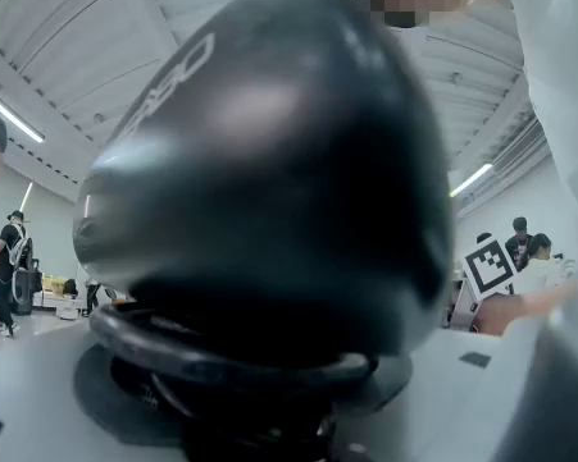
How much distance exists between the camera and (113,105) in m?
1.266

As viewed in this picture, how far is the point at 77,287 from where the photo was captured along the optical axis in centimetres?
263.3

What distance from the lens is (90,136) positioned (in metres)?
1.536

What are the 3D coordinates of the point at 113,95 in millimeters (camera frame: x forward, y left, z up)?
(1159, 1724, 1389)

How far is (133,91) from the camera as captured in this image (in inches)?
47.65

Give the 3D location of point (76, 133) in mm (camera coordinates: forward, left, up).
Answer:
(1354, 2684, 1241)

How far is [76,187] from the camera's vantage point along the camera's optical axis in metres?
2.545

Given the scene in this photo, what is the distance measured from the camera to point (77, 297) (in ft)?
8.405

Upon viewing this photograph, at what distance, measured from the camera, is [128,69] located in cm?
98.6

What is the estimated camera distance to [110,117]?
1390 millimetres

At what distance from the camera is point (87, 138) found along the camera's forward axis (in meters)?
1.547
